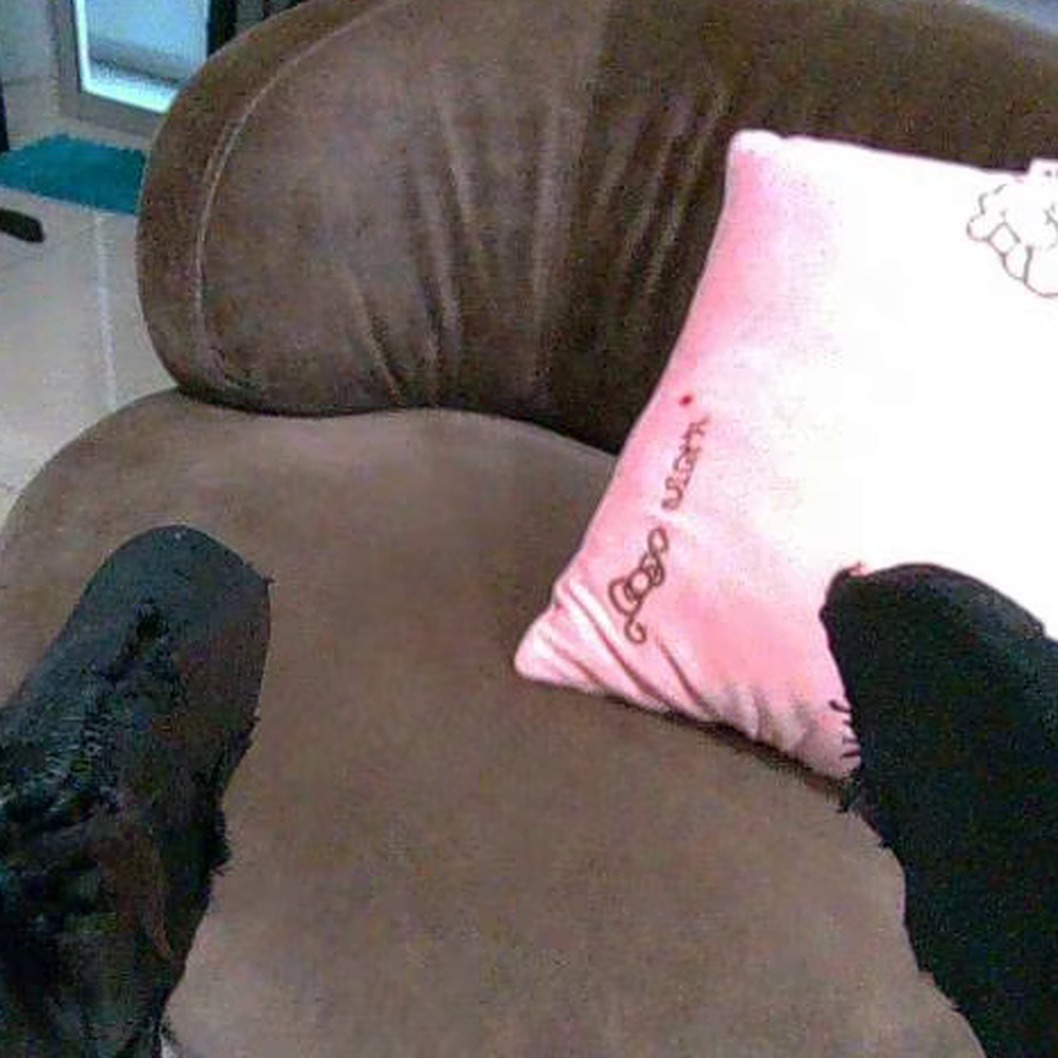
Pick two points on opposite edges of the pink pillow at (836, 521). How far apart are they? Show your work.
Actual size ≈ 35.5 cm
Opposite edges: (754, 736), (971, 168)
Size in pixels = √((971 - 754)² + (736 - 168)²) = 608 px
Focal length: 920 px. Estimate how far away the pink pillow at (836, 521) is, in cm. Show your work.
Distance from the camera = focal length · actual size / size in pixels = 920 · 35.5 / 608 = 53.7 cm
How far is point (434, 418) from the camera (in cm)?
76.4
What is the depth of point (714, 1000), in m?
0.401
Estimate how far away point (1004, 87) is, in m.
0.623
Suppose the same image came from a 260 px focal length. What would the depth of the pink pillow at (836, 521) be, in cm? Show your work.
Distance from the camera = focal length · actual size / size in pixels = 260 · 35.5 / 608 = 15.2 cm
